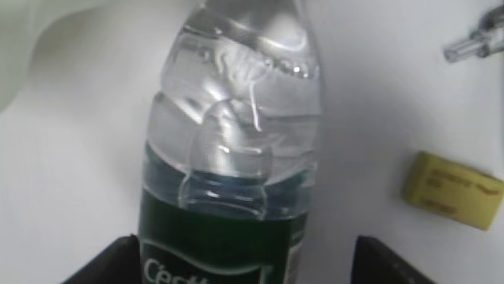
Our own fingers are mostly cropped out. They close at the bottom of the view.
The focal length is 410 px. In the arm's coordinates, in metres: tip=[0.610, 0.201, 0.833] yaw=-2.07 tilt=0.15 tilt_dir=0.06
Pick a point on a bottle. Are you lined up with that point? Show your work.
Bottle: pixel (229, 175)
Going straight down, the gripper lands at: (245, 272)
Gap right in the image ≈ -0.006 m
Gap up in the image ≈ 0.029 m
Image right, in the arm's axes = (cos(yaw), sin(yaw)) = (cos(-2.07), sin(-2.07)) = (-0.479, -0.878)
Image up, in the arm's axes = (-sin(yaw), cos(yaw)) = (0.878, -0.479)
Move = gap right × image right + gap up × image up = -0.006 × (-0.479, -0.878) + 0.029 × (0.878, -0.479) = (0.028, -0.009) m
New position = tip + move = (0.610, 0.201) + (0.028, -0.009) = (0.638, 0.192) m
Length of the move = √(0.028² + (-0.009)²) = 0.029 m
Lined up (within 0.02 m)? 0.029 ≥ 0.02, so no
